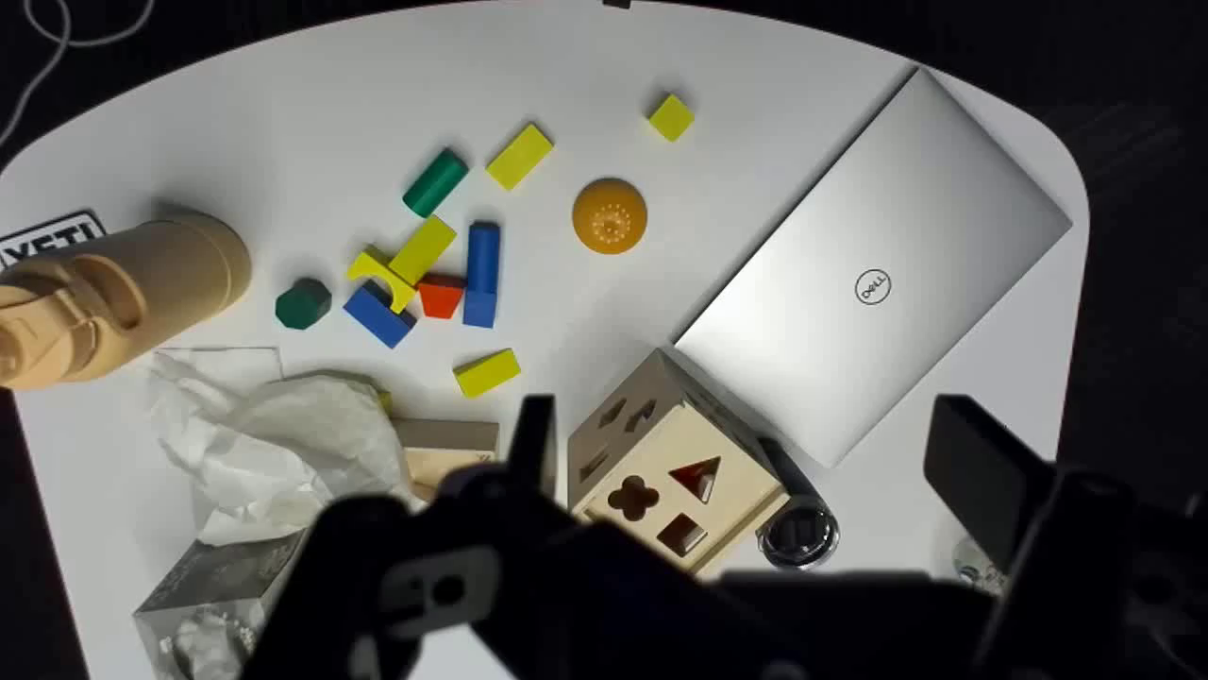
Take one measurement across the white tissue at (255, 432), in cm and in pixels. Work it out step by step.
Actual size ≈ 21.8 cm
Edges: (171, 460), (376, 393)
Apparent size = √((376 − 171)² + (460 − 393)²) = 216 px
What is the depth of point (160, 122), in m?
0.623
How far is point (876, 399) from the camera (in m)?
0.736
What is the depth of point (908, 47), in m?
1.412
